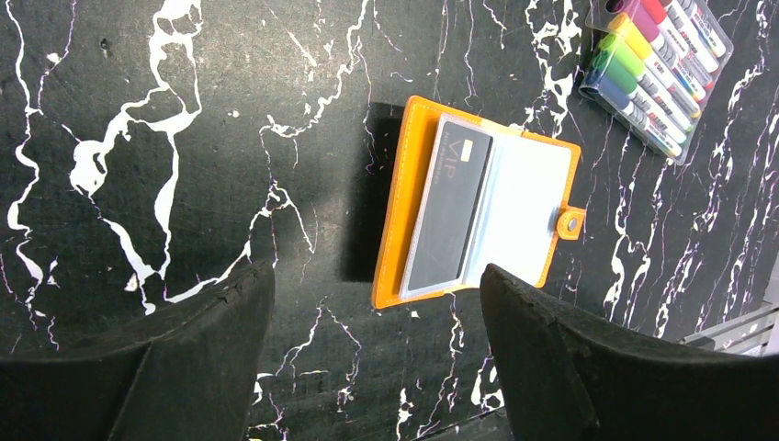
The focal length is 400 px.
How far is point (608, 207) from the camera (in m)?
0.32
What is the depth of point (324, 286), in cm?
20.9
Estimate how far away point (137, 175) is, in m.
0.16
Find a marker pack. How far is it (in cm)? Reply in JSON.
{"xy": [663, 48], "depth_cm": 27.5}
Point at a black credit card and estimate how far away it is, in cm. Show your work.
Position in the image: (458, 165)
Edge pixels: (431, 285), (467, 127)
Span in pixels = √((467 - 431)² + (285 - 127)²) = 162 px
Physical span ≈ 8.4 cm
Distance = focal length · physical span / span in pixels = 400 · 8.4 / 162 = 20.7 cm
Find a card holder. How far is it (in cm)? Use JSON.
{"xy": [502, 224], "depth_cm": 24.6}
